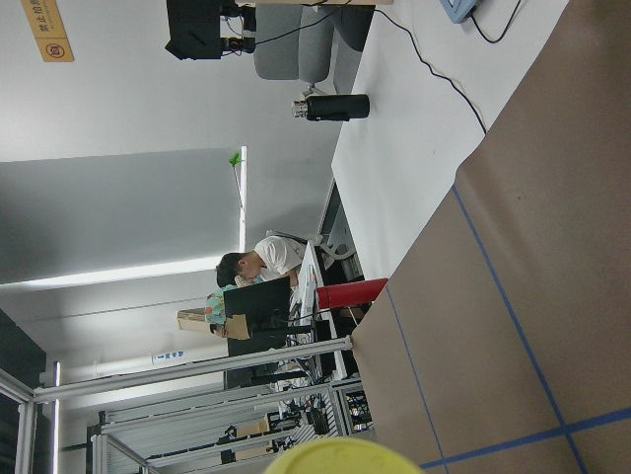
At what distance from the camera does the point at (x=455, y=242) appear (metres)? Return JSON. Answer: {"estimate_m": 0.79}
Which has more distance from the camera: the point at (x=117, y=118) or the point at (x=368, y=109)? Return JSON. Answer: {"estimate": "point at (x=117, y=118)"}
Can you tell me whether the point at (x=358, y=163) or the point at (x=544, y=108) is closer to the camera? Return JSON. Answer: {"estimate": "point at (x=544, y=108)"}
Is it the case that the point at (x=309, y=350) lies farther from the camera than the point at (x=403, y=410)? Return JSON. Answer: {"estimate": true}
